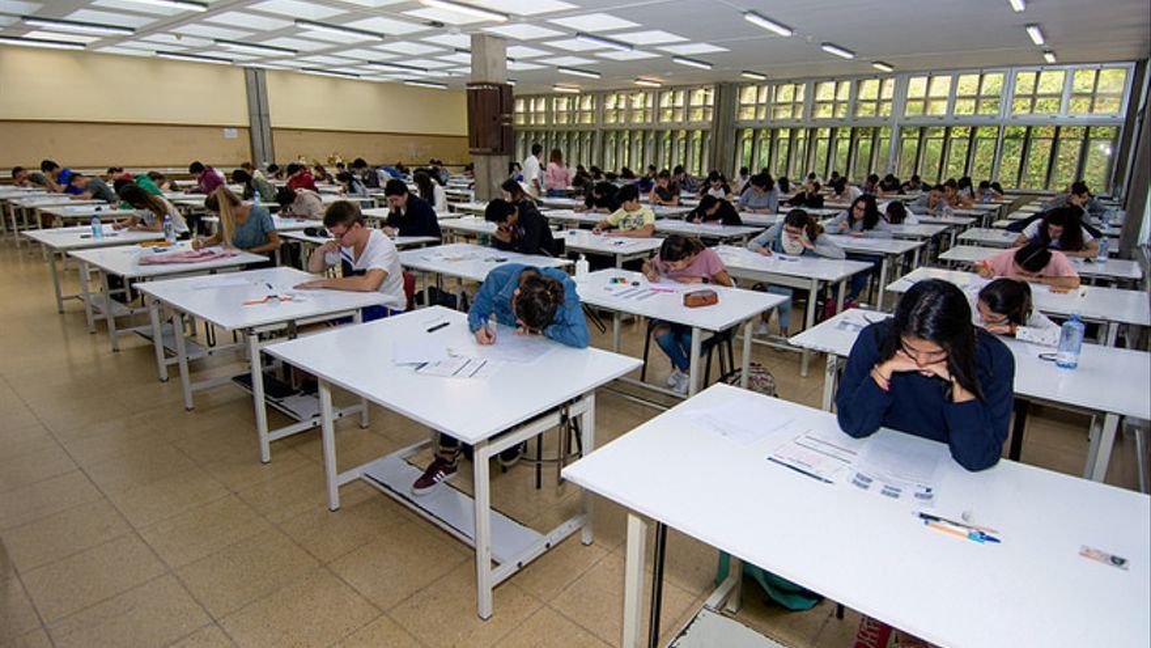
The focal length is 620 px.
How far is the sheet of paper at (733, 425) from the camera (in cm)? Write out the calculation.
Opposite edges: (688, 413), (788, 425)
Real size ≈ 33.7 cm
Size in the image = √((788 - 688)² + (425 - 413)²) = 101 px
Distance = focal length · real size / size in the image = 620 · 33.7 / 101 = 206.9 cm
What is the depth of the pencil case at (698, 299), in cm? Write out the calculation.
Opposite edges: (683, 301), (718, 296)
Real size ≈ 21.2 cm
Size in the image = √((718 - 683)² + (301 - 296)²) = 35 px
Distance = focal length · real size / size in the image = 620 · 21.2 / 35 = 375.5 cm
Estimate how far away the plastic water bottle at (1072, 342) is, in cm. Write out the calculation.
Opposite edges: (1076, 314), (1065, 368)
Real size ≈ 23.6 cm
Size in the image = √((1076 - 1065)² + (368 - 314)²) = 55 px
Distance = focal length · real size / size in the image = 620 · 23.6 / 55 = 266.0 cm
